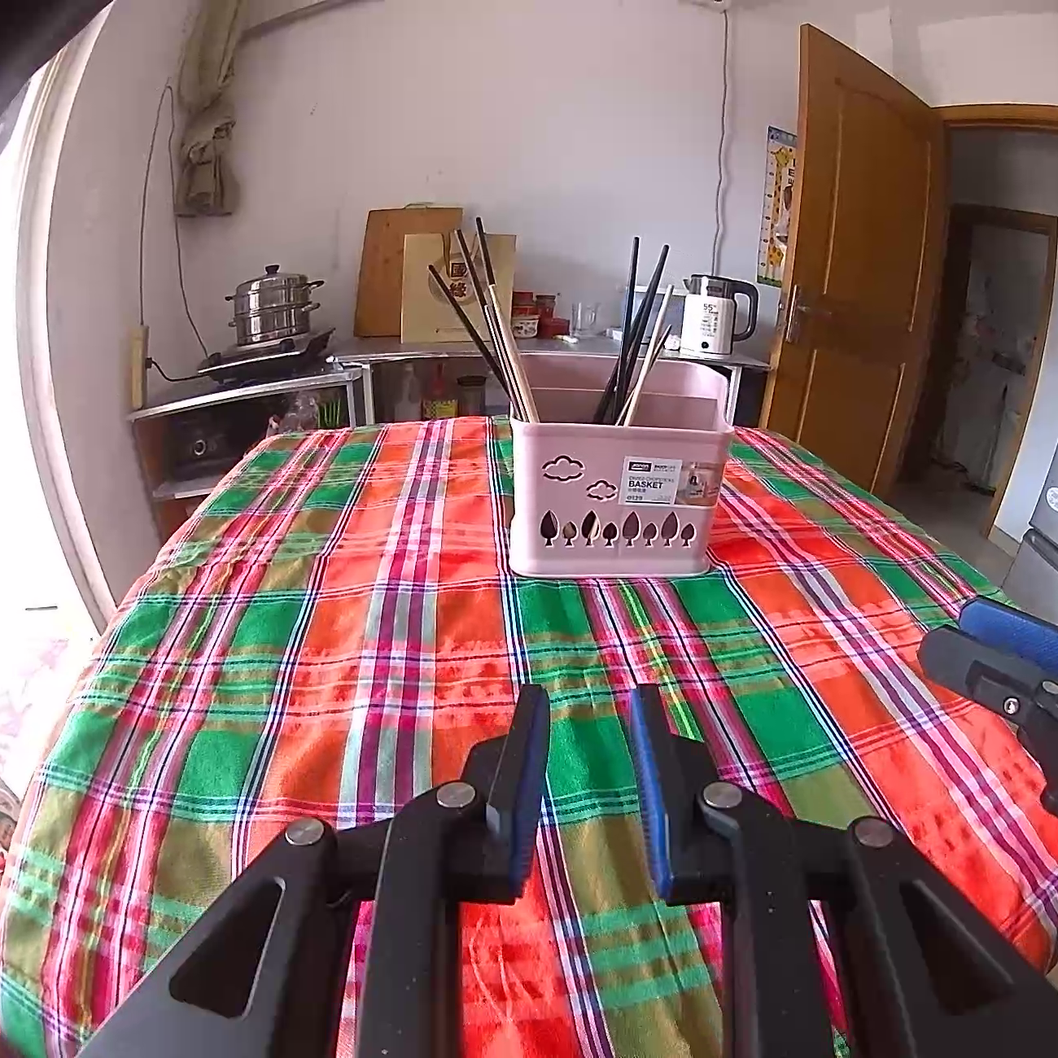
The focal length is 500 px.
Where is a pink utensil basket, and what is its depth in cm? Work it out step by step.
Location: (606, 501)
Opposite edges: (514, 464), (722, 472)
Apparent span = √((722 - 514)² + (472 - 464)²) = 208 px
Actual span ≈ 13.8 cm
Distance = focal length × actual span / apparent span = 500 × 13.8 / 208 = 33.2 cm
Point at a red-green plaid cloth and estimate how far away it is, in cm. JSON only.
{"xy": [321, 644], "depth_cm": 26.6}
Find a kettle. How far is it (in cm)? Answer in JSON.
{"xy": [710, 332], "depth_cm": 122.7}
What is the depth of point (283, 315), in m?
1.039
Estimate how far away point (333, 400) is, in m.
1.126
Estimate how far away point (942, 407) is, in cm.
269.4
